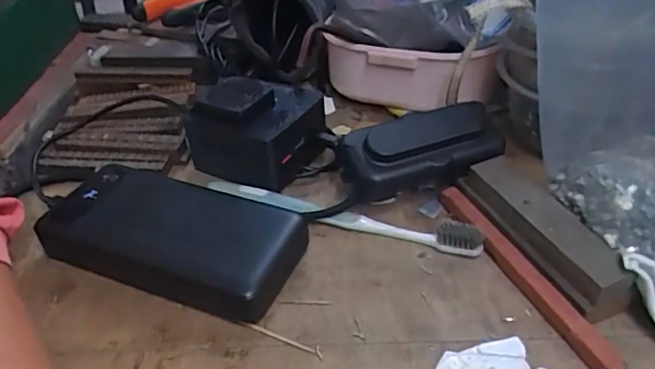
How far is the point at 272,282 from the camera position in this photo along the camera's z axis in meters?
0.30

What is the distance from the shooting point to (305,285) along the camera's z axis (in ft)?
1.05

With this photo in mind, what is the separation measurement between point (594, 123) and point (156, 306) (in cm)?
28.4

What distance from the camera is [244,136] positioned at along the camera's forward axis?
36.2 cm

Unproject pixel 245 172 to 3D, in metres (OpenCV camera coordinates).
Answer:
(-0.057, -0.008, 0.381)

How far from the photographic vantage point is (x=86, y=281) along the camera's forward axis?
331mm

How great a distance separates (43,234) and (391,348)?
0.714 feet

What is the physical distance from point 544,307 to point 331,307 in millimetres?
114

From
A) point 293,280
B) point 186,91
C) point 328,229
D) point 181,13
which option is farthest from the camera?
point 181,13

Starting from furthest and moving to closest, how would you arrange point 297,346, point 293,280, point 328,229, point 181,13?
point 181,13 → point 328,229 → point 293,280 → point 297,346

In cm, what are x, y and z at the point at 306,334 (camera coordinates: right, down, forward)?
(-1.1, 8.0, 29.3)

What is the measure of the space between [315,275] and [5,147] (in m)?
0.36

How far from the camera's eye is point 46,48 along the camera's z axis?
63.1 cm

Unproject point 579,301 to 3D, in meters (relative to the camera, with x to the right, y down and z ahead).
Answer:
(0.129, 0.060, 0.282)

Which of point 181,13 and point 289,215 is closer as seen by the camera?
point 289,215

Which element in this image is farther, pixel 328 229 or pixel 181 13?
pixel 181 13

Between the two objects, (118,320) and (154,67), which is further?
(154,67)

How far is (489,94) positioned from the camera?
439 mm

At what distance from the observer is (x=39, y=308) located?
0.32 m

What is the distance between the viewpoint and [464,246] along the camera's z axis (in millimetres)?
324

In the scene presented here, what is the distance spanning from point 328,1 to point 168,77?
0.516 feet

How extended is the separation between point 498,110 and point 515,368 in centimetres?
23.8

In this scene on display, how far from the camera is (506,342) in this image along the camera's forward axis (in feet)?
0.90
